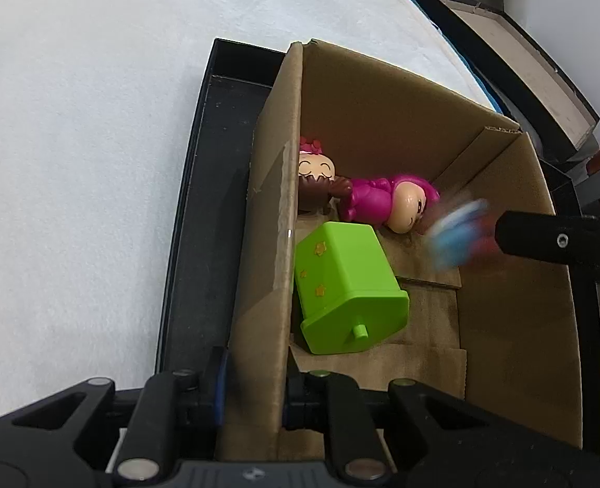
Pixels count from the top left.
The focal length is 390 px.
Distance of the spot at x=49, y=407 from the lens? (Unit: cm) 6.9
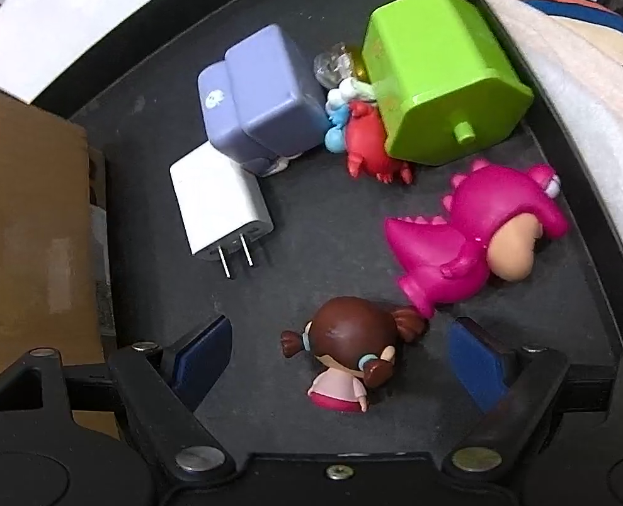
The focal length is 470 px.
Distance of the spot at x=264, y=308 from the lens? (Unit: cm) 18.9
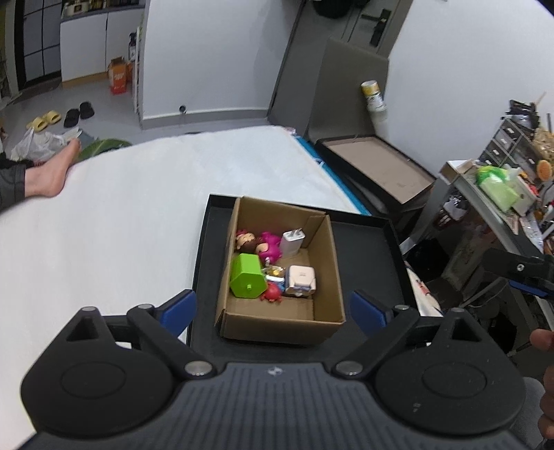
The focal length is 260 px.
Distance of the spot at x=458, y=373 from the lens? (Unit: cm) 4.7
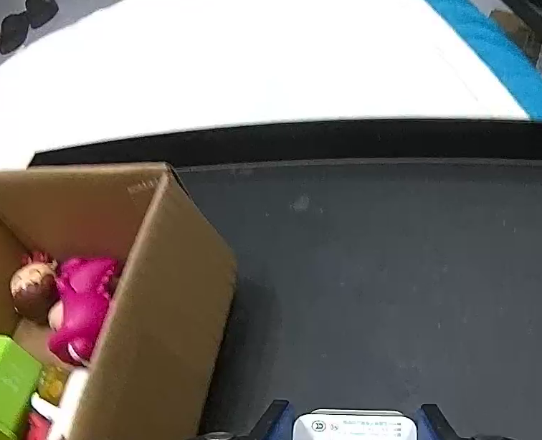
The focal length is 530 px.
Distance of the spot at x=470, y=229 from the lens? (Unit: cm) 25.3
